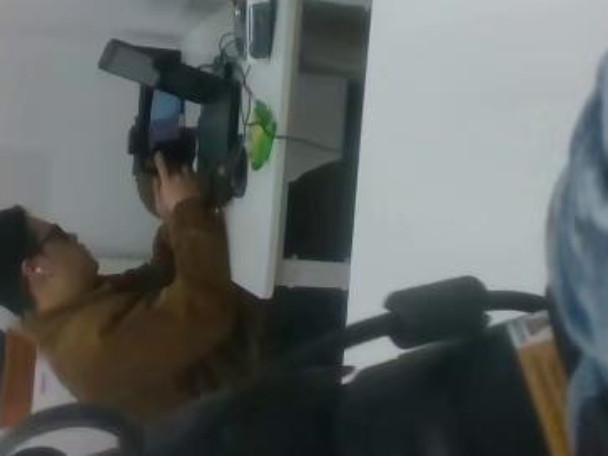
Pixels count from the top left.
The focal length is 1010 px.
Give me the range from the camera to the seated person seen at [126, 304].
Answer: 85.1 in
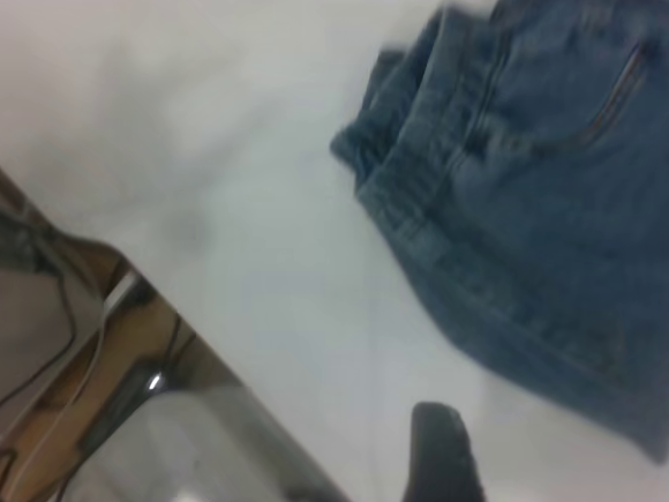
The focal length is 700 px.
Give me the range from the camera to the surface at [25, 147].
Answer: 22.5 in
